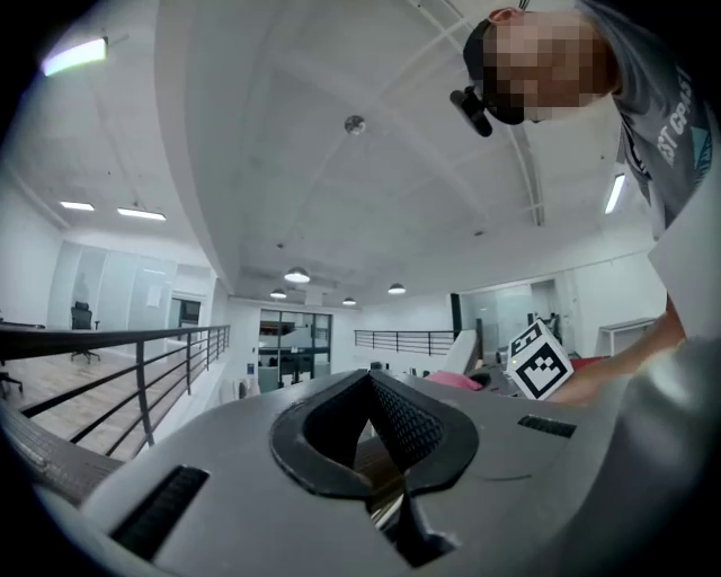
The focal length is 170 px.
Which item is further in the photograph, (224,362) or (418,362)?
(418,362)

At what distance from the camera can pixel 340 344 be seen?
8.713m

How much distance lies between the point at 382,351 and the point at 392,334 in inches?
38.87

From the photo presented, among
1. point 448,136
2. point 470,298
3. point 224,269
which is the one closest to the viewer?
point 448,136

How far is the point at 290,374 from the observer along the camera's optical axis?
7.043m

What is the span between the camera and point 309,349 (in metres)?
7.921

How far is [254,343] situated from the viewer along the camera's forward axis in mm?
6188

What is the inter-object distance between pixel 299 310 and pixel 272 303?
134.7 centimetres

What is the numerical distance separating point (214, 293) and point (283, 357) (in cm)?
480.9

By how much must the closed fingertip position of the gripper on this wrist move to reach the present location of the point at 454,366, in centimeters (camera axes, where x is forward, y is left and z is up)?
(307.9, -191.2, -169.0)

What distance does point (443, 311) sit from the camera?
563.6cm

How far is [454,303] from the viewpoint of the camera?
5663 mm

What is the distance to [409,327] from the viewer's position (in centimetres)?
653.7

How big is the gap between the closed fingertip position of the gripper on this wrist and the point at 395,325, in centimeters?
729.5

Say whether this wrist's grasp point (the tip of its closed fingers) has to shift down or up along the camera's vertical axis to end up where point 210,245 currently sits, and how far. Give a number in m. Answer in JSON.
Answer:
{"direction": "up", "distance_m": 0.628}

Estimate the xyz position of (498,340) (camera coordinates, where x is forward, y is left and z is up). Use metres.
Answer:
(4.850, -4.632, -1.926)

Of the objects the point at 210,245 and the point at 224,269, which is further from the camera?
the point at 224,269

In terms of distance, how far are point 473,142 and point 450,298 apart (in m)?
4.653

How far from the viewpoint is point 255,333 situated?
6.307 metres

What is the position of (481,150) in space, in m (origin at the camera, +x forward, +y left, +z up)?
(1.827, -1.739, 2.012)

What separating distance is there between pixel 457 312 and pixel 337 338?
5967 mm

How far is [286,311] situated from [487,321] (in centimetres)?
844.2

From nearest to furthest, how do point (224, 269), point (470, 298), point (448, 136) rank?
point (448, 136) → point (224, 269) → point (470, 298)

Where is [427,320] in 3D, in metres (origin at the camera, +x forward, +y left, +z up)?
(6.036, -2.335, -1.310)

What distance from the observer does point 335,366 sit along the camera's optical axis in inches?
324.46

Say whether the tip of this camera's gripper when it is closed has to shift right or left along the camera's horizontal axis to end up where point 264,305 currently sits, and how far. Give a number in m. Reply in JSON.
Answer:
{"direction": "left", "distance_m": 4.312}

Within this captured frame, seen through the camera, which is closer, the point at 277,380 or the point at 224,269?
the point at 224,269
